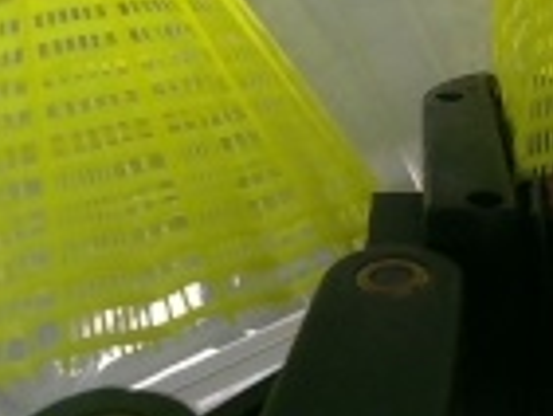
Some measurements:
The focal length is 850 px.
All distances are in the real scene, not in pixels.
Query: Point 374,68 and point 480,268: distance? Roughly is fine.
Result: That's roughly 52 mm.
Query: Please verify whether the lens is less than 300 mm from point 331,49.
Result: Yes.
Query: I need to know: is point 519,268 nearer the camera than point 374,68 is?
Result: Yes.
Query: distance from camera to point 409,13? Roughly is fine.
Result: I'd estimate 126 mm.
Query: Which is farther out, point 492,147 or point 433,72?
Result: Point 433,72, I'd say.
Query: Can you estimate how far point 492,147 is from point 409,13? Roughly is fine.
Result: Estimated: 37 mm.
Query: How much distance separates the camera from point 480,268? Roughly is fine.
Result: 86 mm, roughly.
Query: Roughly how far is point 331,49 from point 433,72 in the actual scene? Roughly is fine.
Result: Roughly 16 mm.
